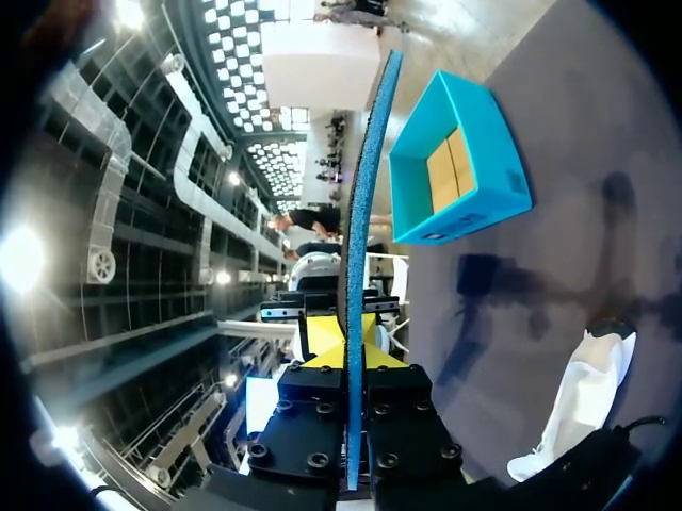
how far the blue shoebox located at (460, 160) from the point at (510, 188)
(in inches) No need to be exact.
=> 10
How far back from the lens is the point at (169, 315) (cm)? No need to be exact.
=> 400
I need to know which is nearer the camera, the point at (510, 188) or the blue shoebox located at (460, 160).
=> point at (510, 188)
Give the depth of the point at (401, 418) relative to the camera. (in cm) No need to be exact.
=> 6
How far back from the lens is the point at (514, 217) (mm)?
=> 342
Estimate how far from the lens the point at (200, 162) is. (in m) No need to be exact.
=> 4.70
